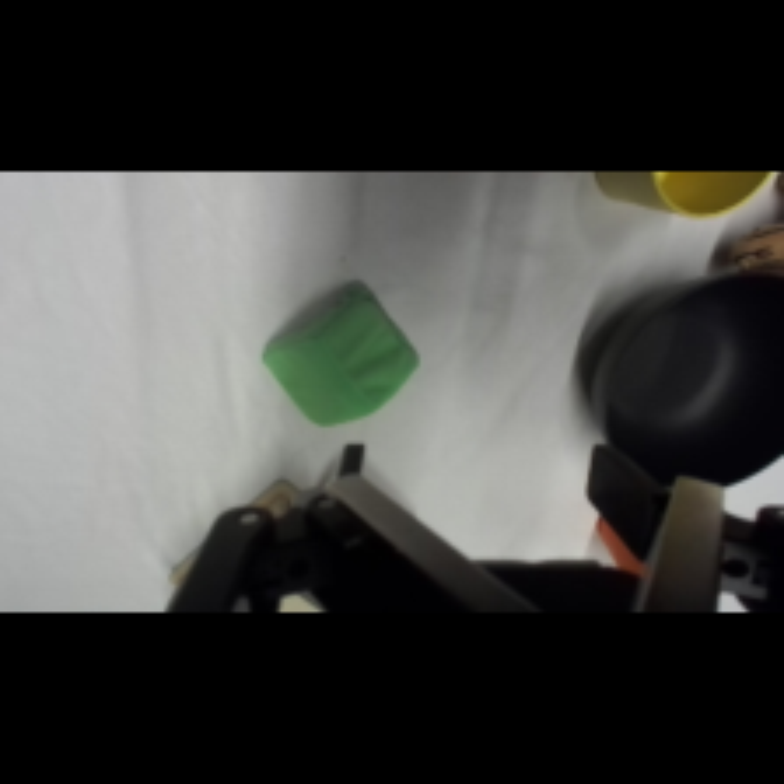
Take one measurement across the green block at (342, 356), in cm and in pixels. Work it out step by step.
Physical span ≈ 9.5 cm
Edges: (291, 395), (389, 321)
Span in pixels = sqrt((389 - 291)^2 + (395 - 321)^2) = 123 px
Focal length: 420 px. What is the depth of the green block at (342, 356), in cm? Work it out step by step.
Depth = focal length * physical span / span in pixels = 420 * 9.5 / 123 = 32.4 cm
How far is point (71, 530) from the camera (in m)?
0.378
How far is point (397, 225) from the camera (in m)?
0.314
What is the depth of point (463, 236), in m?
0.321
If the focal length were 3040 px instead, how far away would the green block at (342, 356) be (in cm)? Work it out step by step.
Depth = focal length * physical span / span in pixels = 3040 * 9.5 / 123 = 234.8 cm
